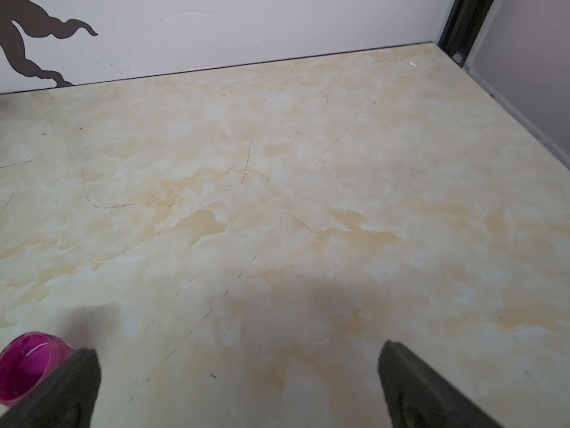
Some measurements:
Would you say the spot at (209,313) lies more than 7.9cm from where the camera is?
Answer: Yes.
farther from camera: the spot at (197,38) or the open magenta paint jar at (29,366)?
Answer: The spot at (197,38).
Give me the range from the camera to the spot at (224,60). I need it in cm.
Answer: 40.4cm.
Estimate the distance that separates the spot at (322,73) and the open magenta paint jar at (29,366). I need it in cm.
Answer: 36.8cm.
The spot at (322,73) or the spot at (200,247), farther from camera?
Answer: The spot at (322,73).
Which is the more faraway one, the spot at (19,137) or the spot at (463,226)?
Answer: The spot at (19,137).
